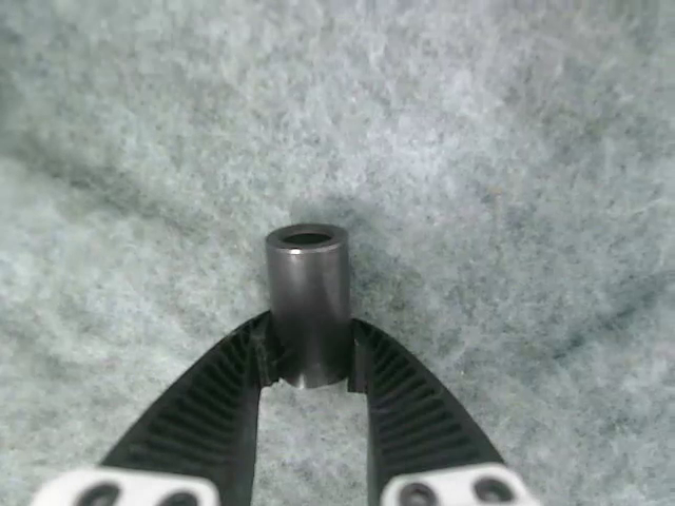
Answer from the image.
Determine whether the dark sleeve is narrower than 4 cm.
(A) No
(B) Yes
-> B
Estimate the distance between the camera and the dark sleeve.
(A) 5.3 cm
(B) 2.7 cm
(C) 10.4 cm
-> C
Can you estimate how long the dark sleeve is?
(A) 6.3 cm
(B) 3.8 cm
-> B
